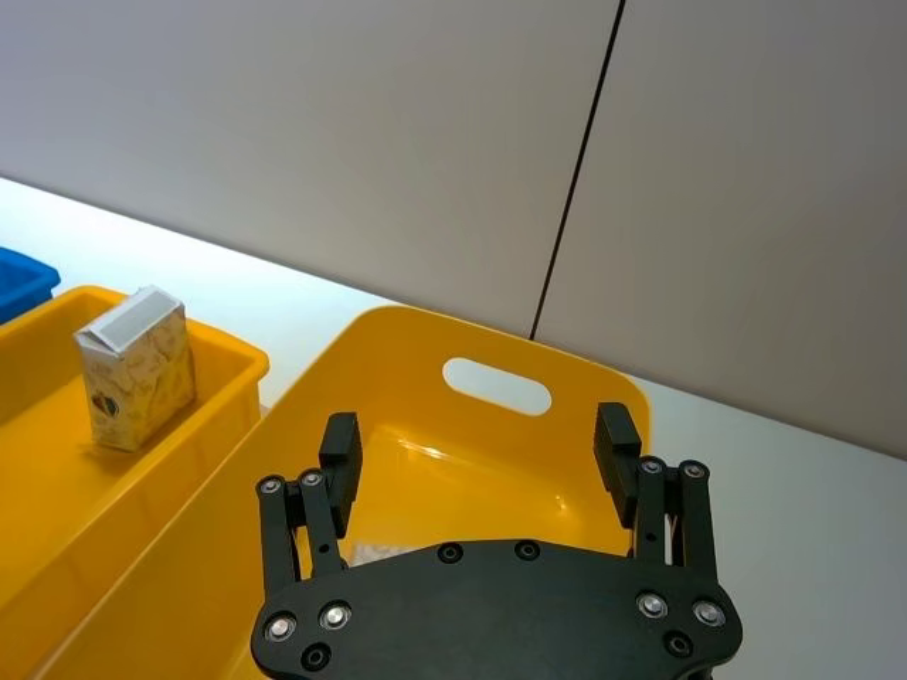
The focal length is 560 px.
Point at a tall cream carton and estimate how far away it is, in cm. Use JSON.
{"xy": [136, 369], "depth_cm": 35.5}
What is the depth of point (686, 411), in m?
0.537
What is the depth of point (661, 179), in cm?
44.9
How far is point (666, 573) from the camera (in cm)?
11.4
